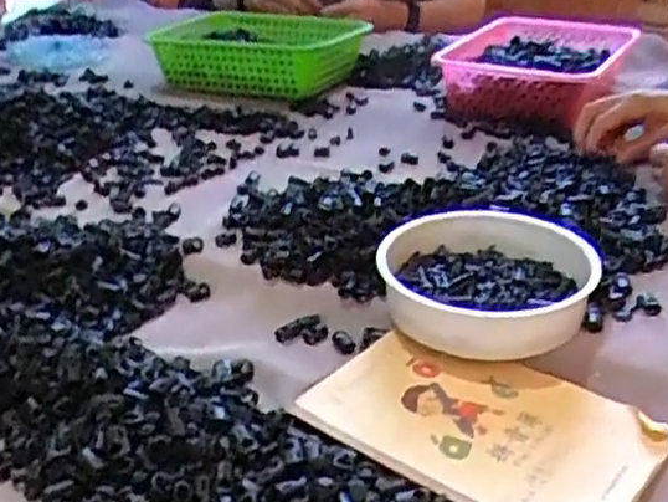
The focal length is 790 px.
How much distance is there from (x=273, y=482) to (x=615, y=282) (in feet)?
1.121

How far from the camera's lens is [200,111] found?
1037 millimetres

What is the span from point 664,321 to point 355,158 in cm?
43.1

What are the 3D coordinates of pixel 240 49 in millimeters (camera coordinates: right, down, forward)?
(-126, -270, 1056)

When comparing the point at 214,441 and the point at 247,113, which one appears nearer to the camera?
the point at 214,441

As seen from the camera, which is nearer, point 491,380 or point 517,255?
point 491,380

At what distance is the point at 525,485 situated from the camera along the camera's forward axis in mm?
466

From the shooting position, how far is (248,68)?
1.078 m

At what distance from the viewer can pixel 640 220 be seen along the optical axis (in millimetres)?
739

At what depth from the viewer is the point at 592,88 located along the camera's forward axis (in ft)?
3.518

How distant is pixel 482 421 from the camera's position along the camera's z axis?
51.5 cm

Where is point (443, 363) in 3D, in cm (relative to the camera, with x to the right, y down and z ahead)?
(7.9, 8.1, 57.0)

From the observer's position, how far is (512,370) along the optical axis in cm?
56.5

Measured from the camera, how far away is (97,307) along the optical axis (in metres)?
0.644

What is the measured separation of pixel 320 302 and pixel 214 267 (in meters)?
0.107

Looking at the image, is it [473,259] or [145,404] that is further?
[473,259]

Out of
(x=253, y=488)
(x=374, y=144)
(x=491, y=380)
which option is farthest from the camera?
(x=374, y=144)

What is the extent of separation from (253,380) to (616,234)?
0.356 metres

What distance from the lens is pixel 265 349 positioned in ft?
1.995

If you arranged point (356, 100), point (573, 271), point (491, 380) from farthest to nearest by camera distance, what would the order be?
point (356, 100)
point (573, 271)
point (491, 380)

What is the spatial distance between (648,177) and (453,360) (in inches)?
15.93

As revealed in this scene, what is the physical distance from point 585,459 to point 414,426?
106mm

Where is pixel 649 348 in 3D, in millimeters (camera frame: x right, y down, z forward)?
(232, 72, 584)
